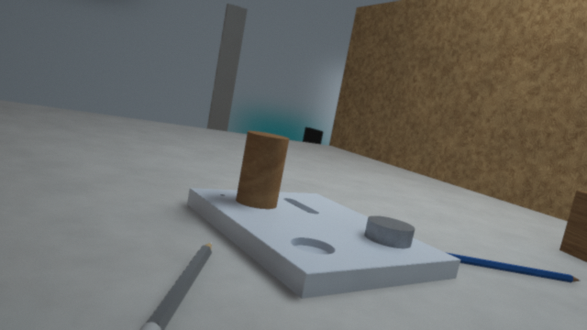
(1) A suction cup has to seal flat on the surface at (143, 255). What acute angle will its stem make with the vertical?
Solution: approx. 0 deg
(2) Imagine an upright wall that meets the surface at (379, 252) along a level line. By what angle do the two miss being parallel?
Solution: approx. 90 deg
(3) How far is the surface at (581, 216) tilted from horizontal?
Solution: approx. 90 deg
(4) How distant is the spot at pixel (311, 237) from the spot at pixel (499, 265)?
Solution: approx. 0.19 m
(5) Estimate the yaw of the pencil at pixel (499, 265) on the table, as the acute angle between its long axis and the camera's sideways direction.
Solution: approx. 1 deg
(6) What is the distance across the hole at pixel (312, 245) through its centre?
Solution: approx. 0.03 m
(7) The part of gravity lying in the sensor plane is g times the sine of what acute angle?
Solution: approx. 82 deg
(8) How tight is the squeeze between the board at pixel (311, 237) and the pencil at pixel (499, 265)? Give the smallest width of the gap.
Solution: approx. 0.01 m
